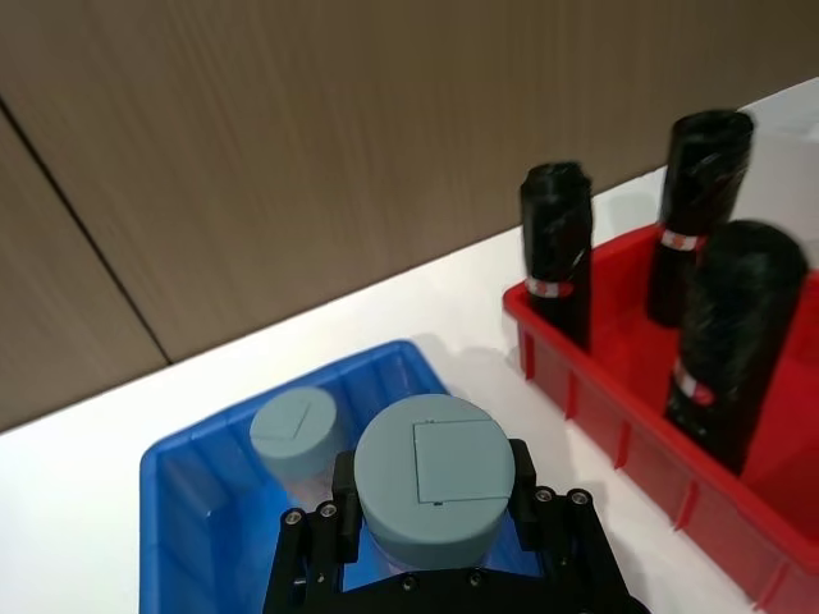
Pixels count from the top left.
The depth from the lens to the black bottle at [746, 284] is 18.8 centimeters.
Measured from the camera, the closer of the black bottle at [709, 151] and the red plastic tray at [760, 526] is the red plastic tray.
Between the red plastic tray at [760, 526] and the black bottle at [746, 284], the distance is 9.9 centimeters.
